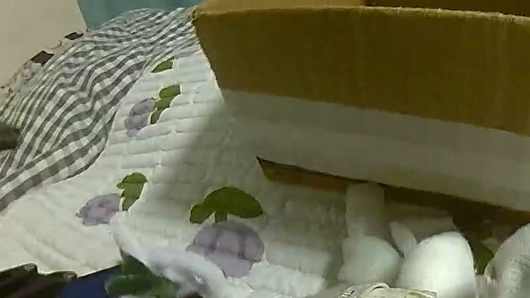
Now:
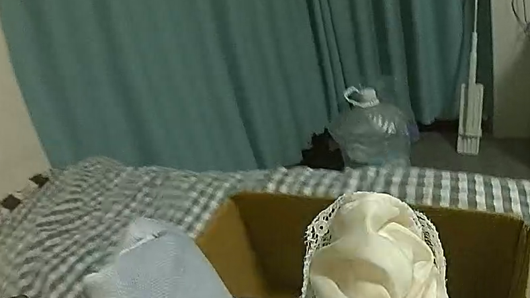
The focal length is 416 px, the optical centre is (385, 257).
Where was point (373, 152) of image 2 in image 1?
hidden
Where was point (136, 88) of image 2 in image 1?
out of view
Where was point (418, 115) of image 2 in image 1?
hidden
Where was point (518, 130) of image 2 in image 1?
out of view
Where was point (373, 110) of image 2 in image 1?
out of view
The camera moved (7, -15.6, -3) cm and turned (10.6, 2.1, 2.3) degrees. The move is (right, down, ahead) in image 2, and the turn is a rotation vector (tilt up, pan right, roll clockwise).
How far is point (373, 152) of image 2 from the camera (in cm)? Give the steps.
Match in image 1: hidden, so can't triangulate
Estimated depth ~ 153.7 cm
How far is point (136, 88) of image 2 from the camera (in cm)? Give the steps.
Match in image 1: out of view, so can't triangulate
Estimated depth ~ 96.6 cm
